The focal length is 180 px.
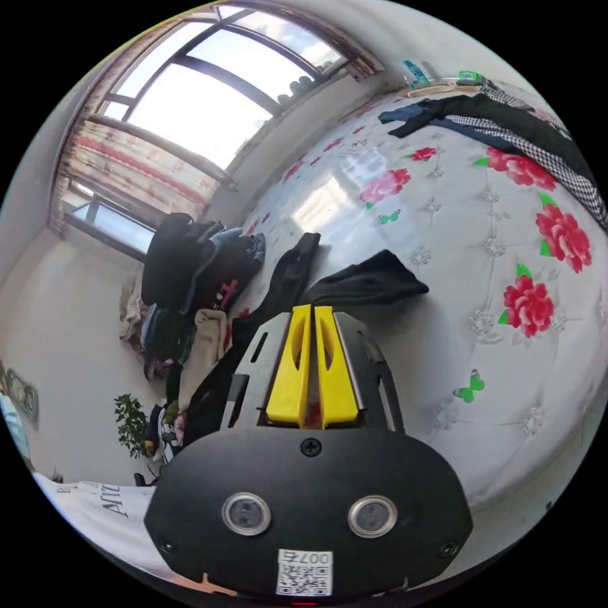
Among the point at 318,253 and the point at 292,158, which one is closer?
the point at 318,253

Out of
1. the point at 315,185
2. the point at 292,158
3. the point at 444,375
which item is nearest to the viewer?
the point at 444,375

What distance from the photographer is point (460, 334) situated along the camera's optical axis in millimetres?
165

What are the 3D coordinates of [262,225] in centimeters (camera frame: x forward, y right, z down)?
(92.3, -24.2, -47.7)

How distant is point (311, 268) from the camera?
16.96 inches

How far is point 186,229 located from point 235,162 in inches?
49.25

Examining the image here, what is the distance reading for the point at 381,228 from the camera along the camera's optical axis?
31.7 centimetres

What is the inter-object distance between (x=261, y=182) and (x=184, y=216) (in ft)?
3.81

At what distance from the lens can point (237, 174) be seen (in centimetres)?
122.2

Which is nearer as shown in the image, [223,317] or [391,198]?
[391,198]

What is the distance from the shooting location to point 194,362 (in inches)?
29.38

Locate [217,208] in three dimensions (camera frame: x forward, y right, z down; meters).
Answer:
(1.379, -0.817, -0.937)

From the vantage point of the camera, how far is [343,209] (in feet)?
1.43

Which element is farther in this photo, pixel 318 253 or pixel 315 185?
pixel 315 185

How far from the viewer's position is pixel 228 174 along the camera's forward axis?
3.835 ft

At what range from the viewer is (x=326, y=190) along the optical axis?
55.7 cm

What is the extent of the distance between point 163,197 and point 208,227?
123.7 centimetres

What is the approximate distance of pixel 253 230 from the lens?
1.03 meters

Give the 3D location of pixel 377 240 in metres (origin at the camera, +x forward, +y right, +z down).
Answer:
(0.314, 0.140, -0.134)

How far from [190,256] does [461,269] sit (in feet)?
2.32

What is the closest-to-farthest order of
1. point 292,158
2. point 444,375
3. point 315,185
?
1. point 444,375
2. point 315,185
3. point 292,158

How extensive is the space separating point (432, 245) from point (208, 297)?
74.4 cm

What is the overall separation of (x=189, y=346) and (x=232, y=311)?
1.422ft
